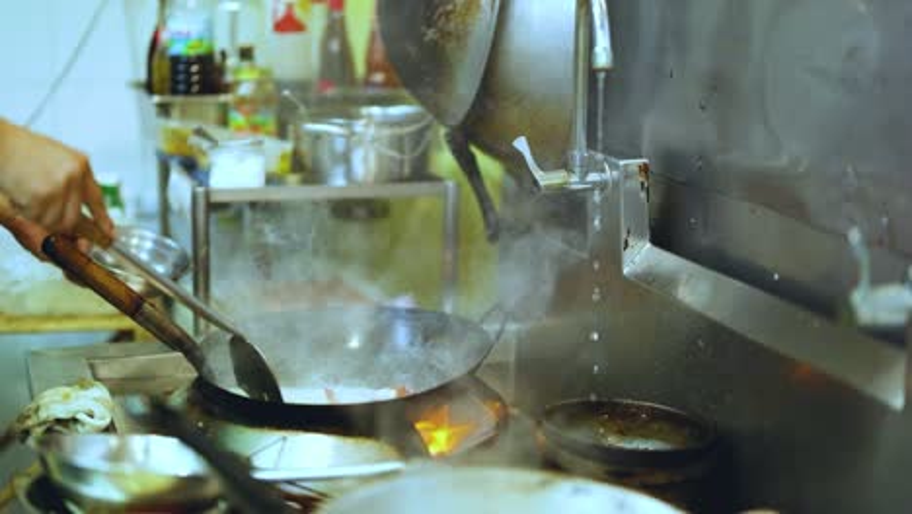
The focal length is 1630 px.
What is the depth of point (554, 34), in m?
2.00
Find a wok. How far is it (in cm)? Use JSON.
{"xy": [308, 353], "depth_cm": 209.4}
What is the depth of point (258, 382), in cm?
190.7
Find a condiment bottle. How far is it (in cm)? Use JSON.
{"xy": [252, 98], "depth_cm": 284.5}
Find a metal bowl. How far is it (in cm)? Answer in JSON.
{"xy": [145, 252], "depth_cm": 248.5}
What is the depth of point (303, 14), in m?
3.00
